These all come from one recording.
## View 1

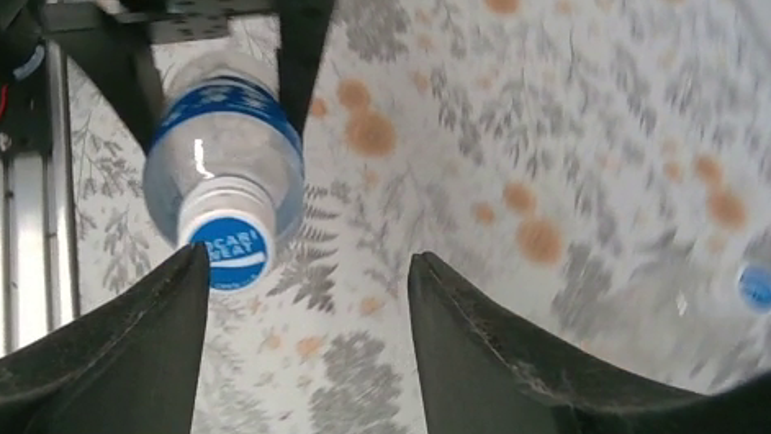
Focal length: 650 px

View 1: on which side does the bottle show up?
left
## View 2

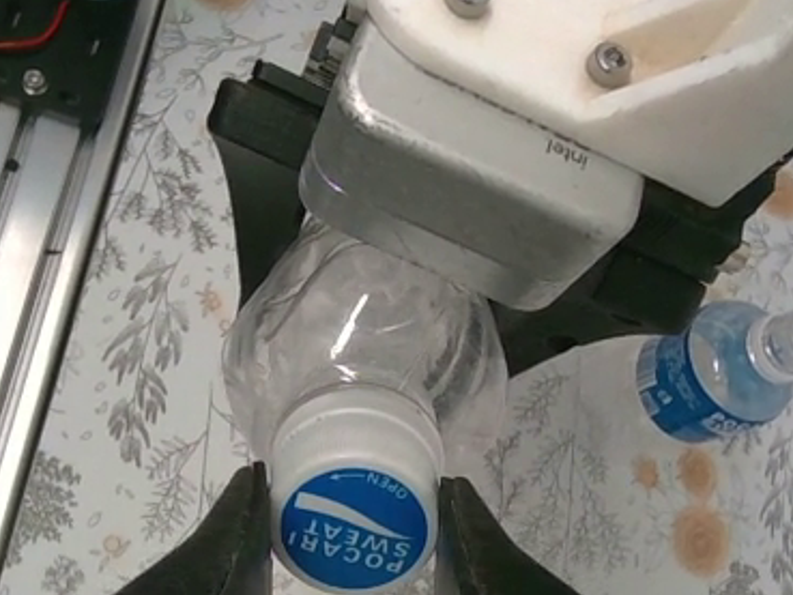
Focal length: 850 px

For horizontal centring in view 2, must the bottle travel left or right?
left
